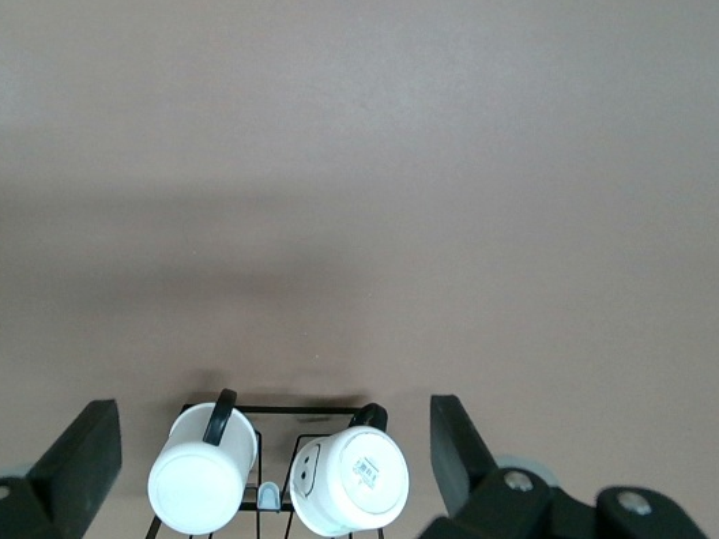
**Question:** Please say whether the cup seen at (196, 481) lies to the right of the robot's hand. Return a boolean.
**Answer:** False

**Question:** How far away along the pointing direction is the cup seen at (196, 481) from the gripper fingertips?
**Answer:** 29.7 cm in the pointing direction.

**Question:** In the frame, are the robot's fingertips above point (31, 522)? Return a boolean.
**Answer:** True.

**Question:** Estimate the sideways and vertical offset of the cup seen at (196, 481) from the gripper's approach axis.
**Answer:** The gripper should go 9.2 cm to the left and 22.3 cm down.

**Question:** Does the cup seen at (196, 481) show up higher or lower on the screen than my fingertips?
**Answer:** The cup seen at (196, 481) is lower in the photo.

